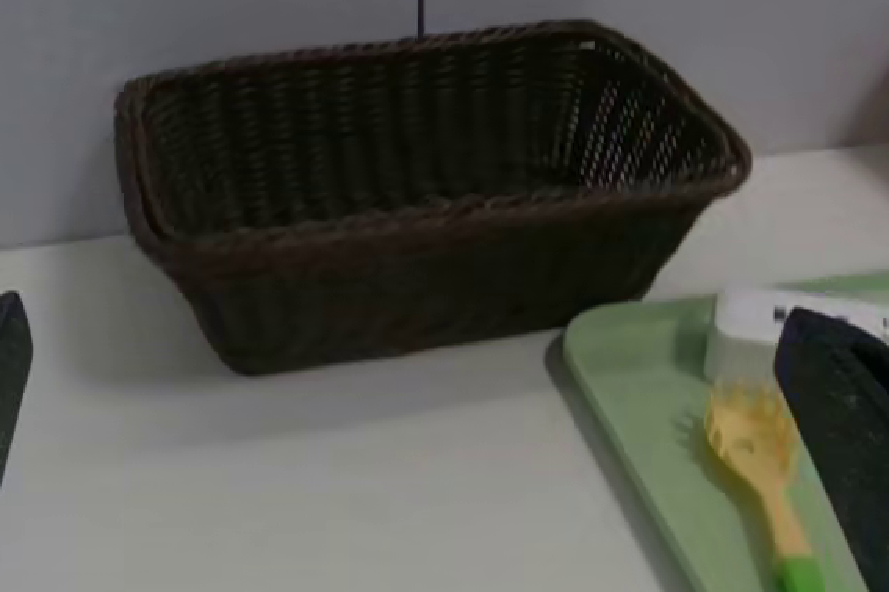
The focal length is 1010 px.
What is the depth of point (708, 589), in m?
0.381
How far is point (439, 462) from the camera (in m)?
0.460
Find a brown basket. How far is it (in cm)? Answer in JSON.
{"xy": [362, 185], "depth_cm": 61.3}
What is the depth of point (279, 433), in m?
0.481
